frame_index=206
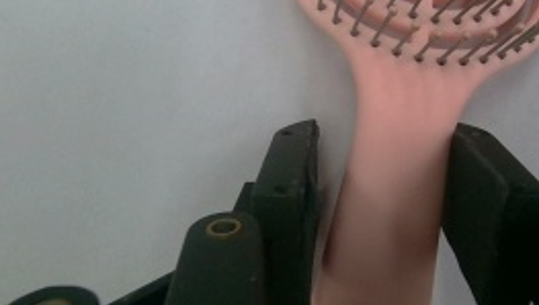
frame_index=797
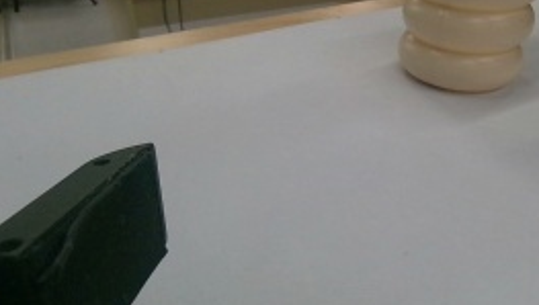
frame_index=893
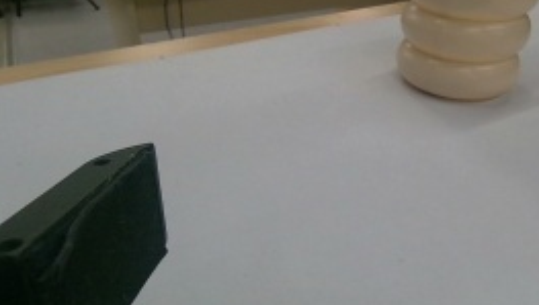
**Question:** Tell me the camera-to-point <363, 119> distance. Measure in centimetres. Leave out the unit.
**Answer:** 32.8

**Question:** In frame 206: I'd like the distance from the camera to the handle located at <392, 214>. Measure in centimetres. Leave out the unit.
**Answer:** 8.5

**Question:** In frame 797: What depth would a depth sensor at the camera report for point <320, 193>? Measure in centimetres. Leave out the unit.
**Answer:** 25.1

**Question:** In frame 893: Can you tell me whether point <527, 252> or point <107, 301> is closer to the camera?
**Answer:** point <107, 301>

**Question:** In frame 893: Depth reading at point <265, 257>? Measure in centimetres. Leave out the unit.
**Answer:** 22.0

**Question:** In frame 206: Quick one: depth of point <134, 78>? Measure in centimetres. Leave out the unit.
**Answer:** 12.0

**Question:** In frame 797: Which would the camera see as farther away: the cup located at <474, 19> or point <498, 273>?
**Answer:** cup located at <474, 19>

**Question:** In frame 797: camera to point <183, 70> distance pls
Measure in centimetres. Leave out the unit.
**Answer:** 39.7

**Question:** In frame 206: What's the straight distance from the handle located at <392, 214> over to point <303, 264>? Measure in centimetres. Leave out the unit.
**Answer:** 2.3

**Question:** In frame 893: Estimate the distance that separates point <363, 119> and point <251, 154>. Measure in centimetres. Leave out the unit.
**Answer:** 9.2

